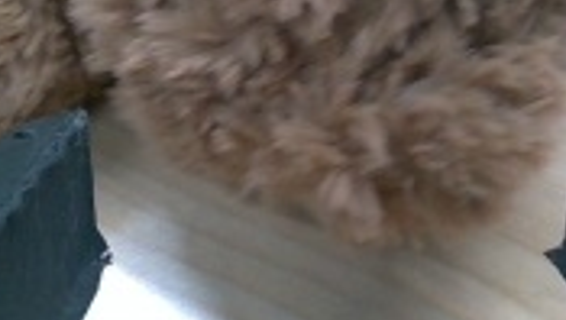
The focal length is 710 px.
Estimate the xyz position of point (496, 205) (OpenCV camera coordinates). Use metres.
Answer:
(0.035, 0.007, 0.115)

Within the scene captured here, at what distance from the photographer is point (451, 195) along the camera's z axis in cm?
11.6

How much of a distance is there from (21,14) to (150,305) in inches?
3.05

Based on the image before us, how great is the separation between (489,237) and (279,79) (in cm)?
7.3

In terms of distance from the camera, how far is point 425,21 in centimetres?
11.5

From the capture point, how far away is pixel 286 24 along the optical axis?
119mm

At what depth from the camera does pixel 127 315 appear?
0.16 metres

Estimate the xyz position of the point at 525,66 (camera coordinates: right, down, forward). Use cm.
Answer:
(3.9, -1.5, 11.3)

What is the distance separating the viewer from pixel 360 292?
159 millimetres

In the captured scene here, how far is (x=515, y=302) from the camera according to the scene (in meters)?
0.15

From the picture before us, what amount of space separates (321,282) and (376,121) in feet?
0.19

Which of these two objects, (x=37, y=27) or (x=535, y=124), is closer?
(x=535, y=124)

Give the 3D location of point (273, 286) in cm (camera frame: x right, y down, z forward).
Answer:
(-0.2, 2.8, 16.2)

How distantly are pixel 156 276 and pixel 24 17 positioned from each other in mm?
71

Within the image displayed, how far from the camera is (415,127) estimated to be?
0.11m

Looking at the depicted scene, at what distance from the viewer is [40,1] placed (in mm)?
172

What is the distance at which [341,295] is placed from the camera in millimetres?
159

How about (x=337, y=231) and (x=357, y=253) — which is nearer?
(x=337, y=231)

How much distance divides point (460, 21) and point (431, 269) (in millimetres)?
66

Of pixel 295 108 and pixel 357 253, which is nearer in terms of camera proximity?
pixel 295 108

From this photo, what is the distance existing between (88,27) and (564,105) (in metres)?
0.09
